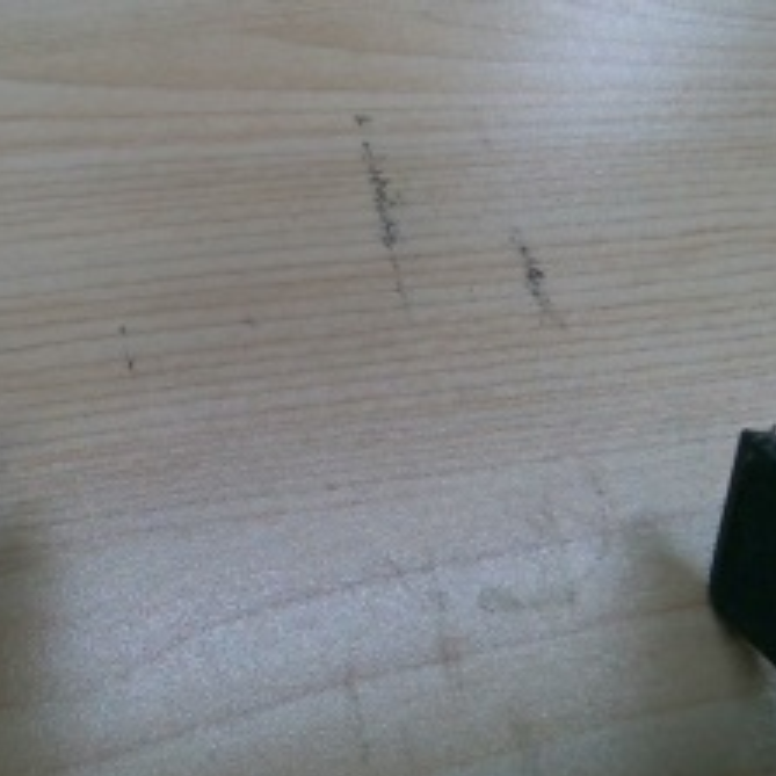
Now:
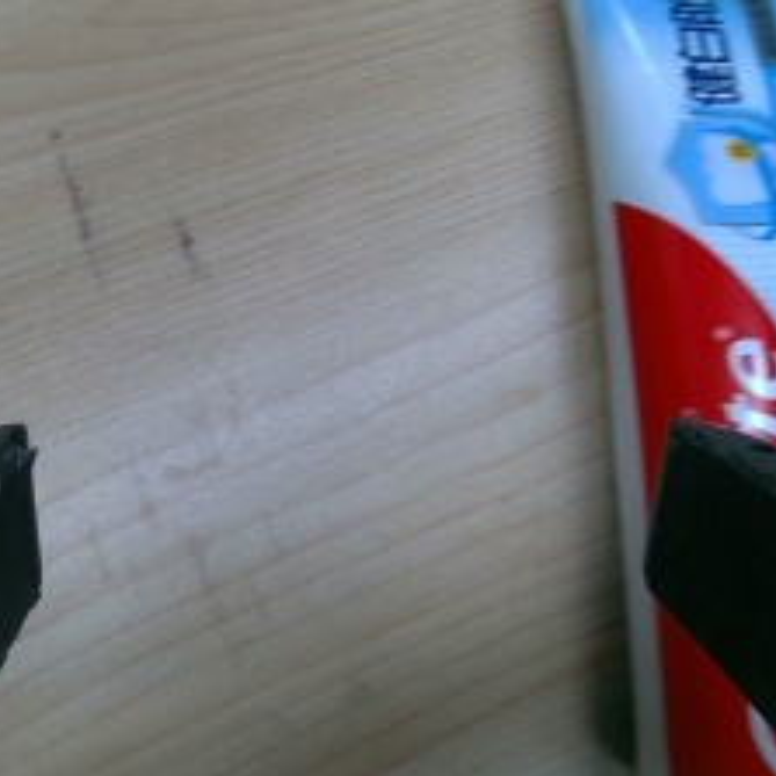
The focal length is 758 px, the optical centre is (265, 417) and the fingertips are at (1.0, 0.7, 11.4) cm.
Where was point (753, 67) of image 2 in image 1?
out of view
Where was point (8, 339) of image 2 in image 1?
[257, 347]
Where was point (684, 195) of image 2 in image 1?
out of view
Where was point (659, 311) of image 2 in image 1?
out of view
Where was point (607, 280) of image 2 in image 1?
out of view
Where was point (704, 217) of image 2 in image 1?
out of view
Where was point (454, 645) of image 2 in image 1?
out of view
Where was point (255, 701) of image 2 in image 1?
out of view
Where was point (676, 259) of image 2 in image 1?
out of view
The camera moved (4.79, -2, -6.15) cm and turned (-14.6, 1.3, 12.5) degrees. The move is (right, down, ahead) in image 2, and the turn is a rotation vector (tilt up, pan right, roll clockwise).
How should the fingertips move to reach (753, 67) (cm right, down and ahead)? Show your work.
In image 1: out of view, so can't triangulate
Depth ≈ 14.9 cm
Right of the camera ≈ 9.7 cm
Down from the camera ≈ -7.0 cm
Offset = (right, down, depth) - fingertips = (9.7, -7.0, 14.9) - (1.0, 0.7, 11.4) = (8.7, -7.7, 3.5) cm
Is that point where the fingertips would close? no
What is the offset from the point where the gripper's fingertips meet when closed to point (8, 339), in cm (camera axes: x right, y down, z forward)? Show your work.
In image 1: (257, 347)
Lens distortion: small
Without the rotation = (257, 347) rotated by (14.6, -1.3, -12.5) degrees = (201, 150)
Shift in x = 201 - 8 = 193 px
Pixels from centre = 201 - 265 = -64 px
Depth = (focal length · move right - pixels from centre · move ahead) / shift = (758 · 4.79 - (-64) · (-6.15)) / 193 = (3630.82 - 393.6) / 193 = 3237.22 / 193 = 16.8 cm
Right of the camera = (x - centre x) · depth / focal length = (8 - 265) · 16.8 / 758 = -5.7 cm
Down from the camera = (y - centre y) · depth / focal length = (339 - 417) · 16.8 / 758 = -1.7 cm
Offset = (right, down, depth) - fingertips = (-5.7, -1.7, 16.8) - (1.0, 0.7, 11.4) = (-6.7, -2.4, 5.4) cm
Is that point where the fingertips would close? no
